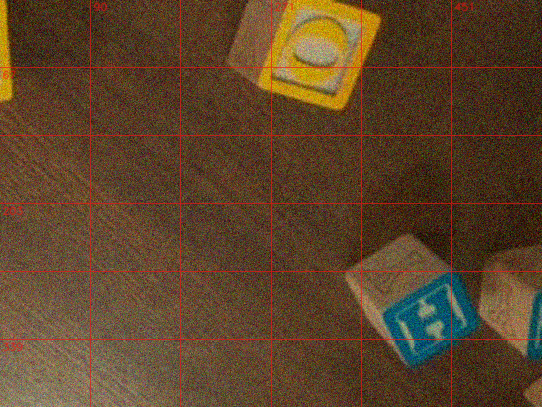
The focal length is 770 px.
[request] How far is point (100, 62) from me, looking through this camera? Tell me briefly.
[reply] Close to 24.3 centimetres.
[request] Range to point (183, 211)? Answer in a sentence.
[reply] The depth is 27.5 centimetres.
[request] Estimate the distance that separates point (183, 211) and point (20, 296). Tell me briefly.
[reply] Roughly 6.6 centimetres in a straight line.
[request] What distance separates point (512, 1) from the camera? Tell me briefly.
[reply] Approximately 28.8 centimetres.
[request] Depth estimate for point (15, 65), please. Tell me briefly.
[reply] About 23.3 centimetres from the camera.
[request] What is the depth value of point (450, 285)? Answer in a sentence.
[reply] Its depth is about 29.0 centimetres.
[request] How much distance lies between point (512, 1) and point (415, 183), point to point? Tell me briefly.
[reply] Roughly 7.1 centimetres.
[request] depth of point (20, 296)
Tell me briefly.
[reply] Looks like 26.6 centimetres.
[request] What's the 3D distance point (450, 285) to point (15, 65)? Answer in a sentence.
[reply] It comes to 16.8 centimetres.
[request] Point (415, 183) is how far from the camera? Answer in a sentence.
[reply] Its depth is about 30.5 centimetres.
